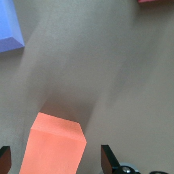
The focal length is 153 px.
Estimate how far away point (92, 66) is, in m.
0.210
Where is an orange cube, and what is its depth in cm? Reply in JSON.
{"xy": [52, 155], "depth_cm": 16.3}
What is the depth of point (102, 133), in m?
0.225
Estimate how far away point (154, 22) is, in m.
0.206
